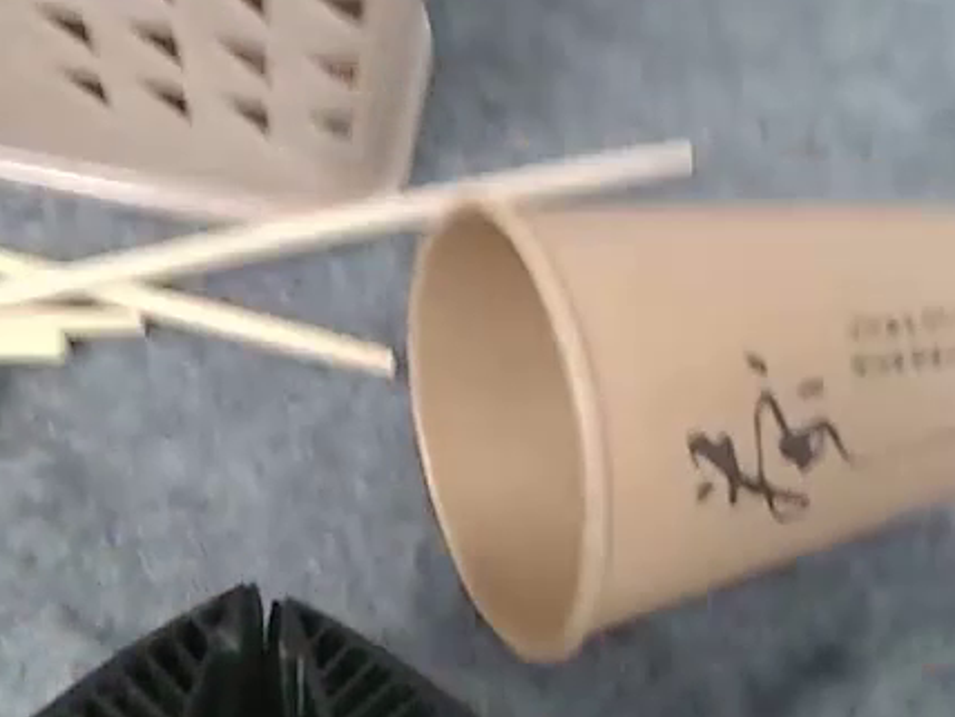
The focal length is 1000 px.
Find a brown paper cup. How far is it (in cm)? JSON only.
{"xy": [674, 398], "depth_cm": 12.8}
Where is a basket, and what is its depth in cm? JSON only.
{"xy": [208, 63], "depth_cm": 17.5}
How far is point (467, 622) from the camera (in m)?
0.190
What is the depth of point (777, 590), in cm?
19.2
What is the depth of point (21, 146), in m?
0.212
